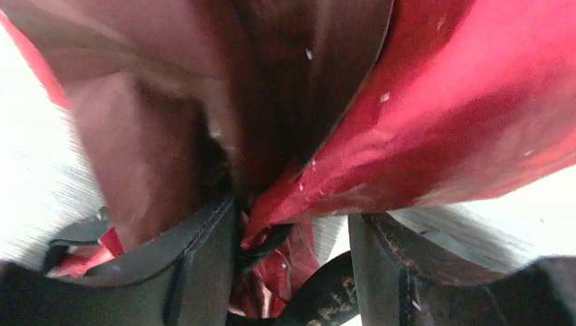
In this photo, of the spot at [356, 312] and the spot at [372, 140], the more distant one is the spot at [356, 312].
Along the camera's viewing axis, the spot at [549, 216] is 6 inches out.
In this photo, of the spot at [300, 3] and the spot at [547, 242], the one closer to the camera is the spot at [300, 3].
The depth of the spot at [63, 138] is 7 inches.
From the viewpoint of this photo, the spot at [285, 113] is 6 inches away.
The estimated distance from the spot at [547, 242] to the spot at [356, 312] is 3 inches.
